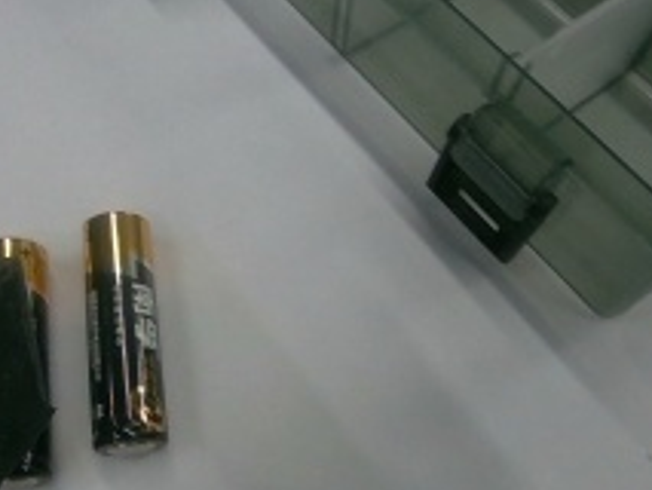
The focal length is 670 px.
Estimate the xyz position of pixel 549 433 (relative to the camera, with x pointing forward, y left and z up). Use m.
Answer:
(0.137, -0.047, -0.039)

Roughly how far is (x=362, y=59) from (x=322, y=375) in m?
0.080

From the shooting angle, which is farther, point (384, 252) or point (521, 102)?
point (384, 252)

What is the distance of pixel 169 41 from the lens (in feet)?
0.585

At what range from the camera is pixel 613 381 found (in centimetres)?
14.4

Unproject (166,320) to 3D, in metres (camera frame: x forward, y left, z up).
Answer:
(0.142, 0.034, -0.016)

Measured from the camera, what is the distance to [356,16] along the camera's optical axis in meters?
0.161

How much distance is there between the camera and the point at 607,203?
125 mm

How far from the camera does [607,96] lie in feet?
0.594

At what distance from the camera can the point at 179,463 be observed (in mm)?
128

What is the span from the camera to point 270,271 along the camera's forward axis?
0.150 metres

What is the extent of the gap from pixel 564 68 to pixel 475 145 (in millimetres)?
32

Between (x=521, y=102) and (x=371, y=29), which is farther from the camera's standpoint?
(x=371, y=29)

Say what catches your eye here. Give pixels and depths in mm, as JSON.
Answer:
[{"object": "batteries", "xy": [123, 329], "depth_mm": 128}, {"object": "organizer box", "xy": [650, 96], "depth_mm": 182}]

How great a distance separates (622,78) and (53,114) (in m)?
0.148

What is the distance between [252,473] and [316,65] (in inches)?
4.13

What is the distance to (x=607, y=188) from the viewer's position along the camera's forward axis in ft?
0.402
